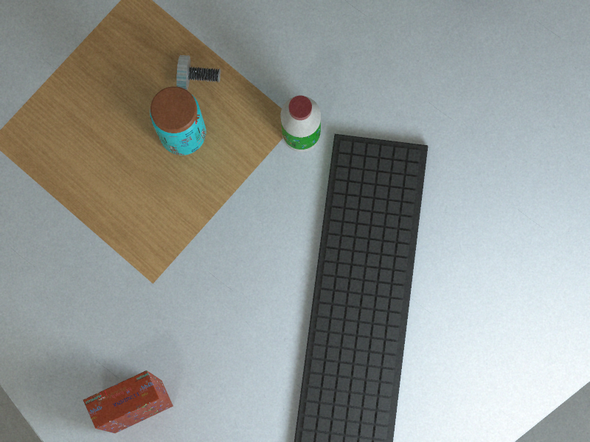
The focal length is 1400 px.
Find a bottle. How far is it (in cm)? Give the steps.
Location: (301, 123)
Edge pixels: (281, 123), (320, 123)
Span in pixels = 320 - 281 = 39 px
True span ≈ 5.1 cm
Depth = focal length * true span / span in pixels = 1400 * 5.1 / 39 = 183.1 cm
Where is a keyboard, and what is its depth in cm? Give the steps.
Location: (361, 292)
Edge pixels: (314, 287), (409, 299)
Span in pixels = sqrt((409 - 314)^2 + (299 - 287)^2) = 96 px
True span ≈ 12.9 cm
Depth = focal length * true span / span in pixels = 1400 * 12.9 / 96 = 188.1 cm
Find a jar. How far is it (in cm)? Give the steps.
Location: (178, 120)
Edge pixels: (155, 128), (200, 113)
Span in pixels = sqrt((200 - 155)^2 + (128 - 113)^2) = 47 px
True span ≈ 6.3 cm
Depth = focal length * true span / span in pixels = 1400 * 6.3 / 47 = 187.7 cm
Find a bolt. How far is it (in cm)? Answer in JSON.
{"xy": [194, 73], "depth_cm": 193.1}
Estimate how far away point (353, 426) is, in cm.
185.3
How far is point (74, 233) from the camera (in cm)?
192.4
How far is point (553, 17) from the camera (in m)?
1.971
